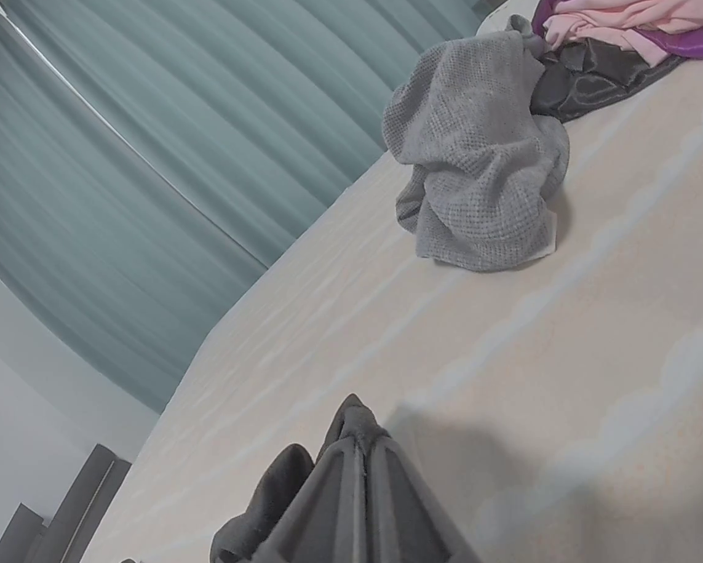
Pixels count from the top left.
How far is it from the spot at pixel (580,353) over to the spot at pixel (358,280)? Measure in mm. Going straight from the spot at pixel (580,353) to the spot at pixel (358,280) covers 269 millimeters.
Camera distance of the spot at pixel (163,104)? Measure in mm. The spot at pixel (163,104) appears at a camera distance of 1223 millimeters.
Give an estimate of the distance between the spot at pixel (302,87) and the spot at pixel (251,341). Measure in mm. From the spot at pixel (302,87) to the spot at pixel (251,341) it is 1129 millimeters.
What is the depth separation between the spot at pixel (358,280) and the spot at pixel (302,87), the farther of the two? Measure in mm. With the spot at pixel (358,280) set to zero depth, the spot at pixel (302,87) sits at 845 millimeters.
How far is the spot at pixel (217,195) from the spot at pixel (163,104)? Measure in mm. The spot at pixel (217,195) and the spot at pixel (163,104) sit about 502 millimeters from each other.
I want to know how far the spot at pixel (580,353) is from the camera. Measure in mm. The picture puts the spot at pixel (580,353) at a depth of 113 millimeters.
The spot at pixel (251,341) closer than the spot at pixel (211,1)? Yes
